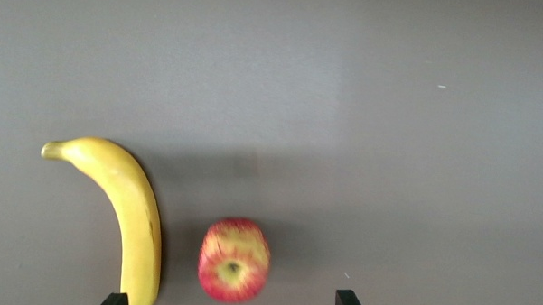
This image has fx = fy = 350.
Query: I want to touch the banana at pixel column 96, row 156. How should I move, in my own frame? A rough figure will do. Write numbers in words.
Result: left fourteen centimetres, up six centimetres and forward sixteen centimetres
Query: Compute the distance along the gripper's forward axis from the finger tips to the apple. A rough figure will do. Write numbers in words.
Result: fourteen centimetres
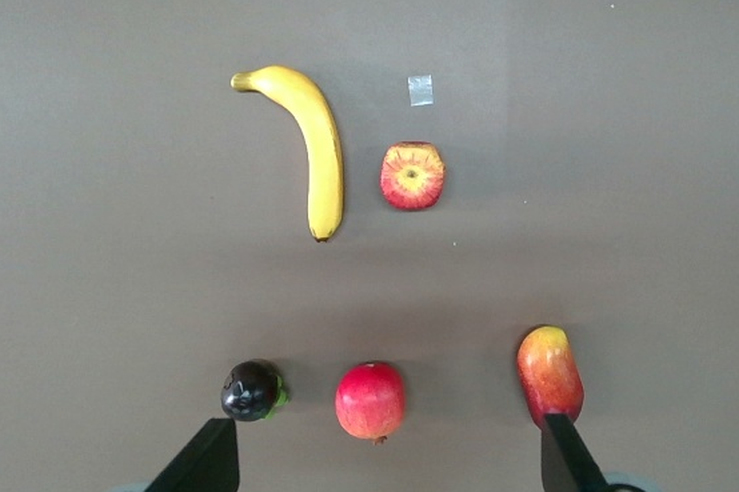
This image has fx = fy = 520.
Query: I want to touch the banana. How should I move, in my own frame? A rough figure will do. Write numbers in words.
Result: left thirteen centimetres, up eighteen centimetres and forward thirty-seven centimetres
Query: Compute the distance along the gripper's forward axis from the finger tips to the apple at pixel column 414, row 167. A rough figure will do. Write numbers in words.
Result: thirty-five centimetres
